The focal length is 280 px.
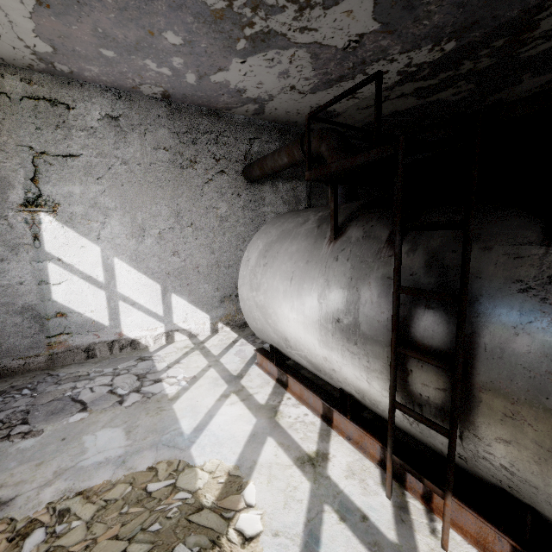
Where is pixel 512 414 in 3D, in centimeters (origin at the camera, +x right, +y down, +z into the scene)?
(180, 105, 209)

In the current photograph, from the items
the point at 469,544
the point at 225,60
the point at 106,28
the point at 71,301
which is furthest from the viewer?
the point at 71,301

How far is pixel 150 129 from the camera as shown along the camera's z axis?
24.5 feet

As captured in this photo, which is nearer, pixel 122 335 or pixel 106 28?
pixel 106 28

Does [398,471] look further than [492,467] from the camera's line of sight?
Yes

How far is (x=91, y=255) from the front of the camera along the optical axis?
7.09 metres

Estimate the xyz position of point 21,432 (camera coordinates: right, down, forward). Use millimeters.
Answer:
(-4220, 2592, 4570)

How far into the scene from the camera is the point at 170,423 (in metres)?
4.70

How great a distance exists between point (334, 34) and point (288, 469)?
747 centimetres

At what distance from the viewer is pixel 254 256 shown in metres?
5.88

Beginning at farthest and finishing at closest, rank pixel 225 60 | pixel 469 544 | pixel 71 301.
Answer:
pixel 71 301 > pixel 225 60 > pixel 469 544

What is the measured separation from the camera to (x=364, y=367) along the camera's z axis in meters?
3.36

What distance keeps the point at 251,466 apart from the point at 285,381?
207 cm

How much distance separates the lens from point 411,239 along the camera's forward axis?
10.0ft

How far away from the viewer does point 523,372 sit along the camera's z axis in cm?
201

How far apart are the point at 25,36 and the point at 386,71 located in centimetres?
743

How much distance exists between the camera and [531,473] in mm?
2111

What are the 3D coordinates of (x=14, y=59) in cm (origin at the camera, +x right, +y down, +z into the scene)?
(-546, -453, 576)

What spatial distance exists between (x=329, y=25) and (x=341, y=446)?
7.19m

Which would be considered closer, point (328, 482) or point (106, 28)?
point (328, 482)

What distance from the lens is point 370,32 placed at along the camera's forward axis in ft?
17.3

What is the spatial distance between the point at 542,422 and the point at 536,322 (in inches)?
27.5

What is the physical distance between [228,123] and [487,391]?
357 inches
